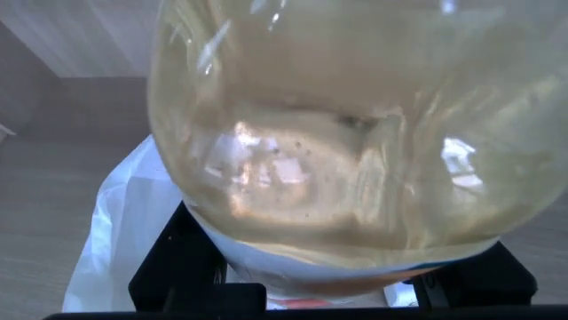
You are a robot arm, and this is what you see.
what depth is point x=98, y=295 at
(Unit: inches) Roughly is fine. 13in, roughly.
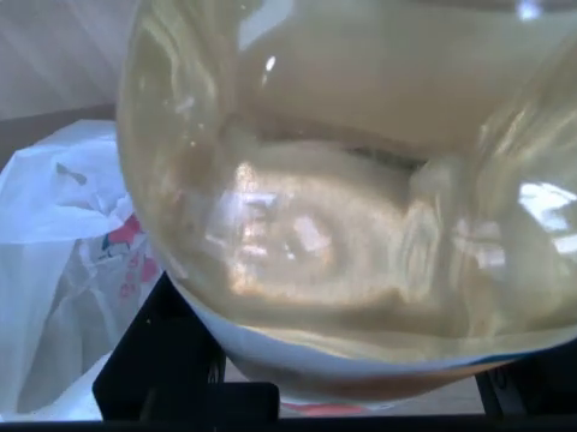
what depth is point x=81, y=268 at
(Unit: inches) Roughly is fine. 17in, roughly.
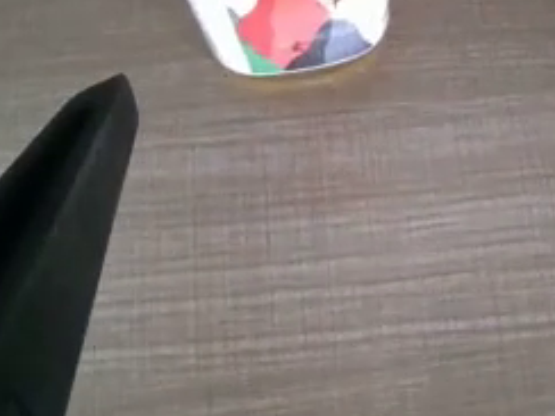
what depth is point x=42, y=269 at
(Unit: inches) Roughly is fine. 3in, roughly.
